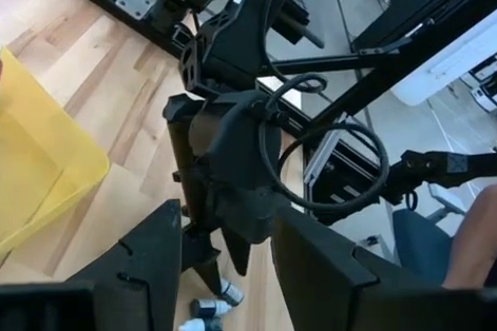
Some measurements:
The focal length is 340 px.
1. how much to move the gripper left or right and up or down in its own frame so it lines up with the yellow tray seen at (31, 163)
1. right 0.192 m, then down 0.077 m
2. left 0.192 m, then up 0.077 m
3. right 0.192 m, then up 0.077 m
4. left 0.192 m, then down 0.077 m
4
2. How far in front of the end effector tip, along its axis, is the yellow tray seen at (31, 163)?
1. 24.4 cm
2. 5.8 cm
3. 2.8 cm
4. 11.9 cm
1
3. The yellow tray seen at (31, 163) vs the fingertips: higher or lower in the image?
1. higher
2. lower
1
